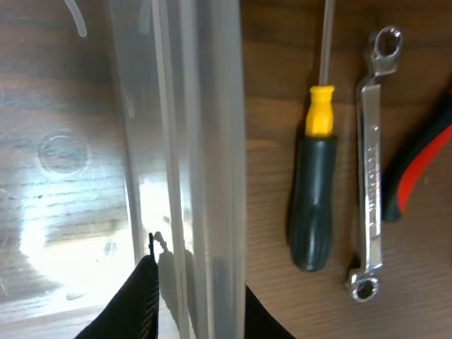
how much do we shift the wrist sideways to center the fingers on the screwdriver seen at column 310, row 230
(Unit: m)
Just about 0.065 m to the right.
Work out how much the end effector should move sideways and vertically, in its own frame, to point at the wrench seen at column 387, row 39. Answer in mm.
You'd move 99 mm to the right and 67 mm up.
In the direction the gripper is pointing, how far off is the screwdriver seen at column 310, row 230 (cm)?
That'd be 5.8 cm.
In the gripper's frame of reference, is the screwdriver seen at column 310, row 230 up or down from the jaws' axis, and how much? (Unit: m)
Shift 0.023 m down.
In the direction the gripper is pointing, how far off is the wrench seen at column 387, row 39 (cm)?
The wrench seen at column 387, row 39 is 8.8 cm ahead.
